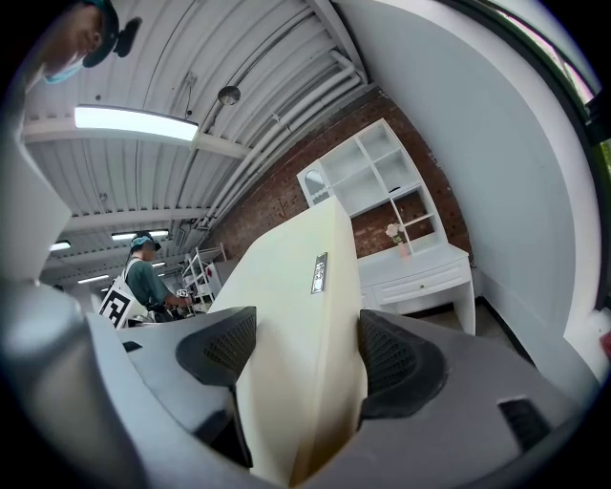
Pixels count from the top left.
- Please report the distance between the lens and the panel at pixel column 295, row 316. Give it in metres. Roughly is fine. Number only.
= 0.1
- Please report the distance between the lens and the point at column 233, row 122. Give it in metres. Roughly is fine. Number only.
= 1.5
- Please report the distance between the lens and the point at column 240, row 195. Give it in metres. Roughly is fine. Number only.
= 2.6
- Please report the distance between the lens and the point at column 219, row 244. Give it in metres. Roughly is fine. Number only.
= 3.4
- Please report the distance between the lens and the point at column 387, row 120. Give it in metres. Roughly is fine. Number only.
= 1.1
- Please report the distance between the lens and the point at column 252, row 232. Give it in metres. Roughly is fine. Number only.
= 2.5
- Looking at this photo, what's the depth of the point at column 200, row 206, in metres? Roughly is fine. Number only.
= 2.8
